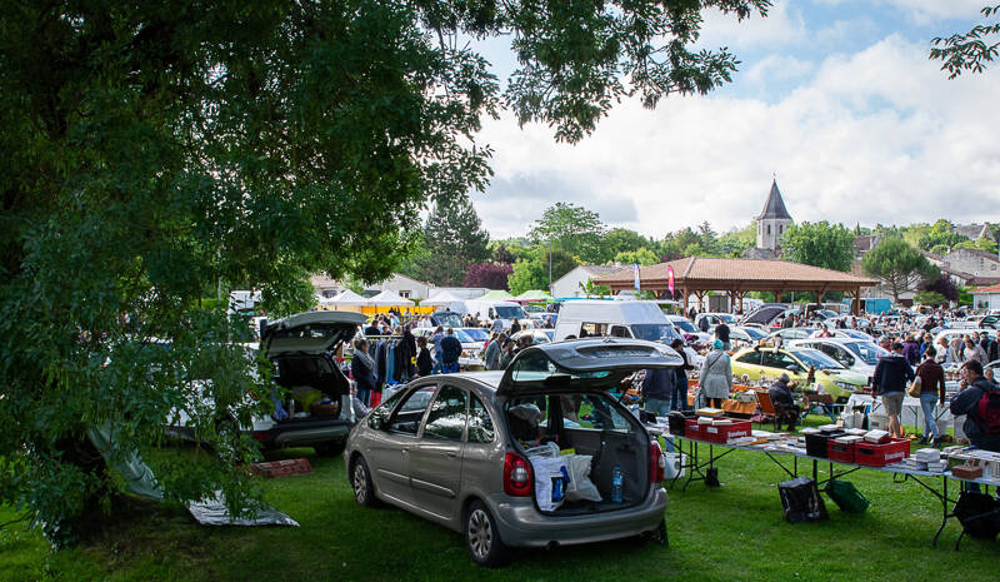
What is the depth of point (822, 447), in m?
7.301
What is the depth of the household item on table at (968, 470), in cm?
643.8
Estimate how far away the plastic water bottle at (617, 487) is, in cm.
649.6
